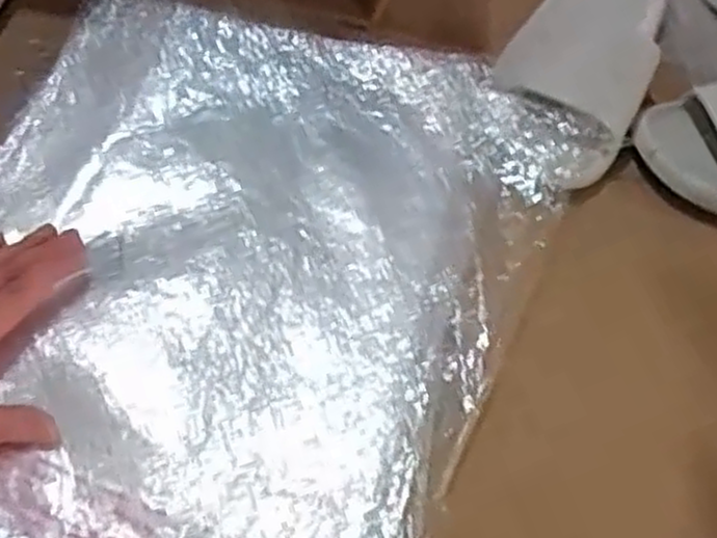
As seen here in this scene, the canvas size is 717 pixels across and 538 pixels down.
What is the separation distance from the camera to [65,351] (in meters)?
0.471

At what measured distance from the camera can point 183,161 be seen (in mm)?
554

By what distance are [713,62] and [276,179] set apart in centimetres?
42.5

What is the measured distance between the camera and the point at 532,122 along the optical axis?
592mm

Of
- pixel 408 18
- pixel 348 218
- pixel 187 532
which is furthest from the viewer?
pixel 408 18

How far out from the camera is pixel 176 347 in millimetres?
486

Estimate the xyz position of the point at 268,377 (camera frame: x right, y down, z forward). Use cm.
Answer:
(-5.4, 6.2, 48.8)

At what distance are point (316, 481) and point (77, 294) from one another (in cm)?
18.1

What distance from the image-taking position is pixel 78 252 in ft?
1.656

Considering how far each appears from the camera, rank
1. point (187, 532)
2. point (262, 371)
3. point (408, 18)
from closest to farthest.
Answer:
point (187, 532) → point (262, 371) → point (408, 18)

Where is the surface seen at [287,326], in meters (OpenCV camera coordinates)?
(-0.045, 0.034, 0.506)

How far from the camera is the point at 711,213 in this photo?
1.995ft

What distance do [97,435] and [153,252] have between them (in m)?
0.118

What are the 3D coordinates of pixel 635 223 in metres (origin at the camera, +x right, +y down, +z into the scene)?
(0.192, -0.034, 0.586)

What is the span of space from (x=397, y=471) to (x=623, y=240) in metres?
0.236

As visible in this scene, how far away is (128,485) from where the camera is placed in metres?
0.451

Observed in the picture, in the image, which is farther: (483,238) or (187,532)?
(483,238)

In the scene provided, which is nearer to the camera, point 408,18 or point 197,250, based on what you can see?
point 197,250

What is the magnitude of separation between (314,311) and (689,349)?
25.6 cm

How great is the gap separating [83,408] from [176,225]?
130 mm

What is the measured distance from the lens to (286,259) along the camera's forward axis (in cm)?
52.8

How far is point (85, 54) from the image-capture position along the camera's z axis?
568 millimetres

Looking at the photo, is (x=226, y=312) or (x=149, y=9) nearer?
(x=226, y=312)
